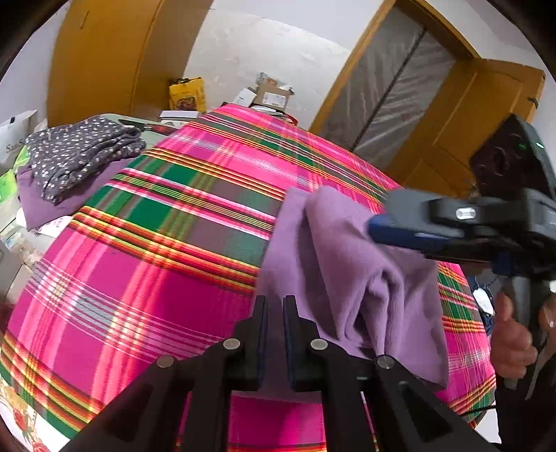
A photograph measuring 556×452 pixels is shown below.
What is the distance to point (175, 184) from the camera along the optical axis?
8.39 inches

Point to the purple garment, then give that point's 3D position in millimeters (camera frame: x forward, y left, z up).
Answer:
(353, 279), at (158, -59, -41)

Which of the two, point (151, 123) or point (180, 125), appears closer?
point (151, 123)

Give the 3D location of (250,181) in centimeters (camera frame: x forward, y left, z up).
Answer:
(27.3, 3.5, 5.7)

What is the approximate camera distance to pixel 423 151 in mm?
1219

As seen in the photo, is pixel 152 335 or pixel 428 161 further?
pixel 428 161

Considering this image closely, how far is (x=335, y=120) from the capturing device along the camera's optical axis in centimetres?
147.9

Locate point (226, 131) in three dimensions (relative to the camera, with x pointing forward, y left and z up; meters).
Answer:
(0.367, 0.095, 0.178)

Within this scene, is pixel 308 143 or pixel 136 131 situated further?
pixel 308 143

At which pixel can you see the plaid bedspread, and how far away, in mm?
(149, 265), 139 mm

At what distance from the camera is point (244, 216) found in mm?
220

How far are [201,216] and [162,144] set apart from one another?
0.513ft

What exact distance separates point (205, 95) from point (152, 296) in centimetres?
142.5

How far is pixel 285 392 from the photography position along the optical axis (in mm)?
102

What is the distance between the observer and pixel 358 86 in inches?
49.90

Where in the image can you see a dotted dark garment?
[78, 152]

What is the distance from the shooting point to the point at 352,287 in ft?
0.51

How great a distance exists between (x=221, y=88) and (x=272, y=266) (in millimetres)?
1371

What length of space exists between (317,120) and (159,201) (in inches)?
52.06

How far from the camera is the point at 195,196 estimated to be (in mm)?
213
